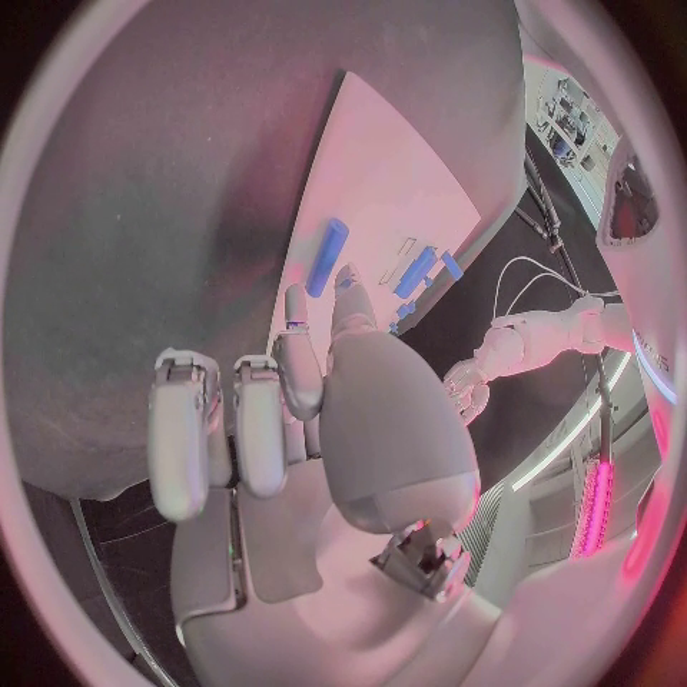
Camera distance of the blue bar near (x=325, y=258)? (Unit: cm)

12.1 centimeters

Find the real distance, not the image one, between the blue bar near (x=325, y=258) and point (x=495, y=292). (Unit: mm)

834 millimeters

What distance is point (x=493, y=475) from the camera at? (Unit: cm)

88.4 centimeters

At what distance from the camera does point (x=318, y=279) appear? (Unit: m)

0.132 meters

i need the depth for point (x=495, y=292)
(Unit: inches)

24.5 inches

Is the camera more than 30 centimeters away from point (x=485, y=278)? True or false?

true

